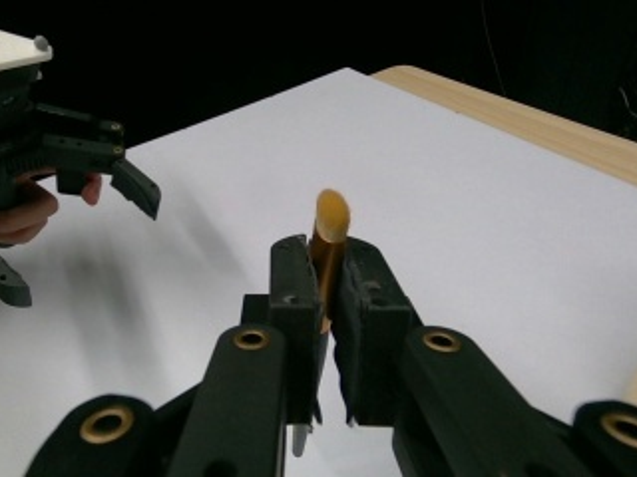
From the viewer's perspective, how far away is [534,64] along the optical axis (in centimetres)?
134.5

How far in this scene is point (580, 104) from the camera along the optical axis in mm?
1307

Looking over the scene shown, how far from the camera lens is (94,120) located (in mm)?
269

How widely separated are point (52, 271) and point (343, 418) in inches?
10.96

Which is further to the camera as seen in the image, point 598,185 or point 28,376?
point 598,185

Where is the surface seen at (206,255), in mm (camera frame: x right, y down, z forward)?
(-93, 14, 350)

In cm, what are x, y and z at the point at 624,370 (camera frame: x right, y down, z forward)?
(16.3, 7.1, 24.7)

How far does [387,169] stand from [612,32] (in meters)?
1.125

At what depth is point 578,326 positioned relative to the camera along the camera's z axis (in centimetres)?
27.0

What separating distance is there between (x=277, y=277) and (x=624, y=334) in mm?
260

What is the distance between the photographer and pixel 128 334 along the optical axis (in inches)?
11.64

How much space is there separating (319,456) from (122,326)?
16.9 centimetres

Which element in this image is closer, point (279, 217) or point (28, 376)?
point (28, 376)

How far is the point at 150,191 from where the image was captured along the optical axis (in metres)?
0.270

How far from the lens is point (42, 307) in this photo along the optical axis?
324 millimetres

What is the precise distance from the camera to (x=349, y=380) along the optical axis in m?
0.082

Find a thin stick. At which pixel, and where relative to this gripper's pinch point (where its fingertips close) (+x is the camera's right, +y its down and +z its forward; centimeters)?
(329, 233), offset (0.4, -0.8, -2.2)

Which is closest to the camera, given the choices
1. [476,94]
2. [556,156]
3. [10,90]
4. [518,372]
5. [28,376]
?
[10,90]
